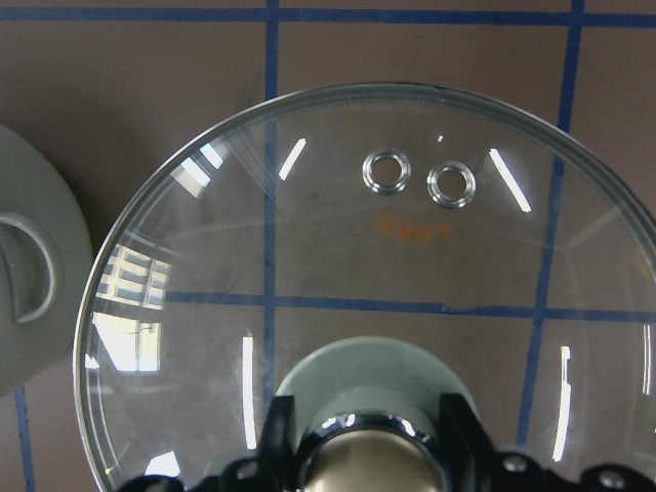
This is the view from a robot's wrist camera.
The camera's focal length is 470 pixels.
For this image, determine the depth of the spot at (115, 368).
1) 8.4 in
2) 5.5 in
1) 8.4 in
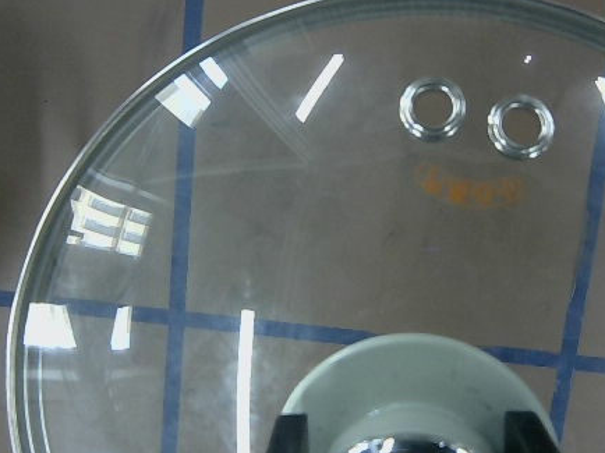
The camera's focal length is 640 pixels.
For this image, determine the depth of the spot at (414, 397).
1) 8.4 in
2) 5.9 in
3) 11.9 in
2) 5.9 in
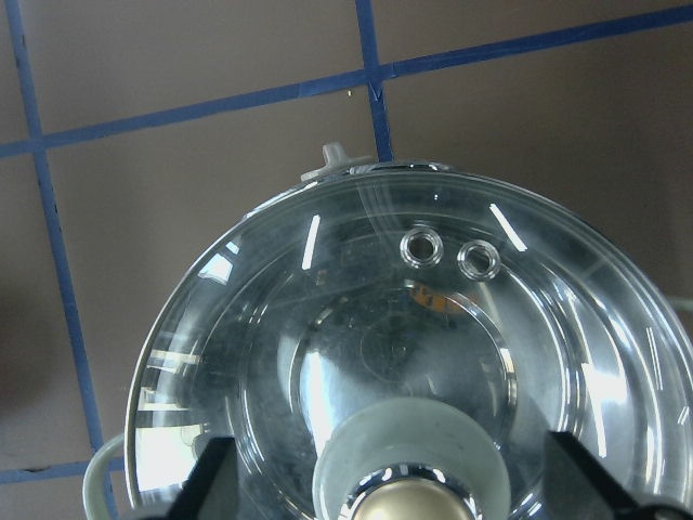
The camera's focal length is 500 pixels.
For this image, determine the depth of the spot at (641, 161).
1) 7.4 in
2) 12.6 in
2) 12.6 in
